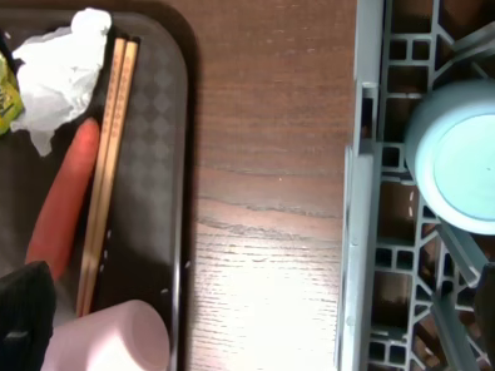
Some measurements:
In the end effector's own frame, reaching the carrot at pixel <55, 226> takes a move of 165 mm to the left, 112 mm down and 184 mm forward.
